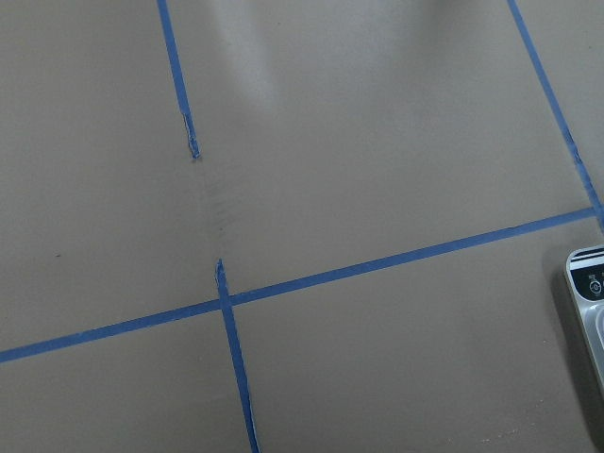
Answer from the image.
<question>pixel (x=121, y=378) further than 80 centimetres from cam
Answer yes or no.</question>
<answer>No</answer>
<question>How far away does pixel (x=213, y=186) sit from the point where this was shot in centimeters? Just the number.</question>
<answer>44</answer>
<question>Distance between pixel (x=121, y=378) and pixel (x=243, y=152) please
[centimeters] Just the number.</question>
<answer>25</answer>
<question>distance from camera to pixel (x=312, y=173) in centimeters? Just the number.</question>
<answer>45</answer>
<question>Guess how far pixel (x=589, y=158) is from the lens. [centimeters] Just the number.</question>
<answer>48</answer>
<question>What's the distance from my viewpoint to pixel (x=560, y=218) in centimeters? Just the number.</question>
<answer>46</answer>
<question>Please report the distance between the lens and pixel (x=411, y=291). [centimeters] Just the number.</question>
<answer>43</answer>
